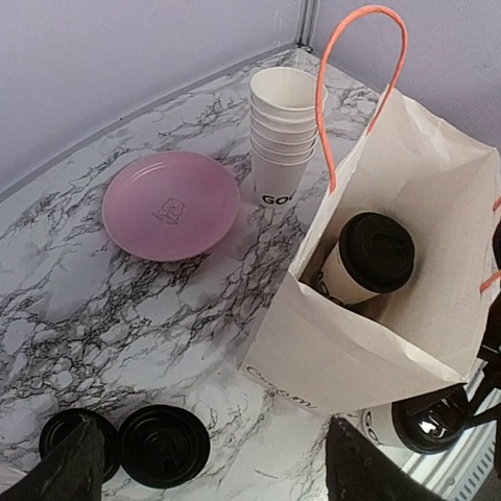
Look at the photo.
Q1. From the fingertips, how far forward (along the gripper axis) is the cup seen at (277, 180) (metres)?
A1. 0.386 m

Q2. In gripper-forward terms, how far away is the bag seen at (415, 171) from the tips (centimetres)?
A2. 23.0 cm

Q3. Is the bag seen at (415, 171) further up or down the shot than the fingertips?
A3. up

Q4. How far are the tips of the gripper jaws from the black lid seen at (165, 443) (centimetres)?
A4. 28.5 cm

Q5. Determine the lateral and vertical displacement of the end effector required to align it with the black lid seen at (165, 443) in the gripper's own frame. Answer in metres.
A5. left by 0.049 m and down by 0.230 m

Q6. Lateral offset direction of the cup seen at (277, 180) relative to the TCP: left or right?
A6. right

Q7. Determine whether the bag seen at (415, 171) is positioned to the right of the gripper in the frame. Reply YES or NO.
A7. YES

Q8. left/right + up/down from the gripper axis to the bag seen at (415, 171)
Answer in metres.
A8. right by 0.190 m and up by 0.041 m

